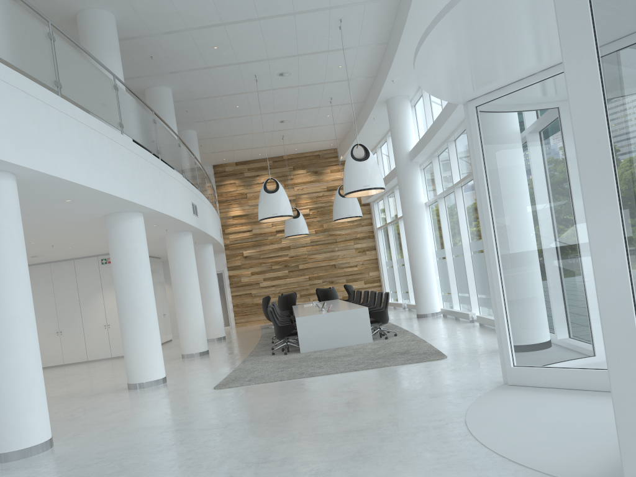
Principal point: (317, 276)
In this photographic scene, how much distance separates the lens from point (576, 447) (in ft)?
12.7

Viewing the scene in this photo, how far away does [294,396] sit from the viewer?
277 inches

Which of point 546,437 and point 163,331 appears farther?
point 163,331

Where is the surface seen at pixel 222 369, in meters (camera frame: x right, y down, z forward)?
(-1.83, 1.78, 10.59)

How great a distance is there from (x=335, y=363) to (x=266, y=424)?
349cm

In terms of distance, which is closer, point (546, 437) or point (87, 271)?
point (546, 437)

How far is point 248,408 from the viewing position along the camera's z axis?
22.0 ft

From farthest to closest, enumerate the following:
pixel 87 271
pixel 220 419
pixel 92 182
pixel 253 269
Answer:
1. pixel 253 269
2. pixel 87 271
3. pixel 92 182
4. pixel 220 419

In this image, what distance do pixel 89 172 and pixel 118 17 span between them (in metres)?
4.26

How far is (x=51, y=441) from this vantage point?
6.17 m

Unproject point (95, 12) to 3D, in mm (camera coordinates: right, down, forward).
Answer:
(-3896, -4618, 9638)

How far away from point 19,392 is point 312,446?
10.8ft

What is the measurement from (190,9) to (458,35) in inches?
295

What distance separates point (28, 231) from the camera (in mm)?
10273

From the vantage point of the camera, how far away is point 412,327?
43.1 ft

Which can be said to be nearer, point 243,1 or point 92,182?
point 92,182

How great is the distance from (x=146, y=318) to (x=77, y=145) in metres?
3.48

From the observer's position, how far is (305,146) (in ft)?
71.0

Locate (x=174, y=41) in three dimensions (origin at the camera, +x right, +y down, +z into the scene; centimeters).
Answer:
(-293, -482, 1129)

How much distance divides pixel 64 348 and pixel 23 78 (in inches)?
459

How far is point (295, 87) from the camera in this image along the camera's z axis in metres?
14.9

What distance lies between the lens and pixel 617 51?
2.89 metres

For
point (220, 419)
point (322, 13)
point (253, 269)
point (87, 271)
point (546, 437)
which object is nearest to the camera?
point (546, 437)
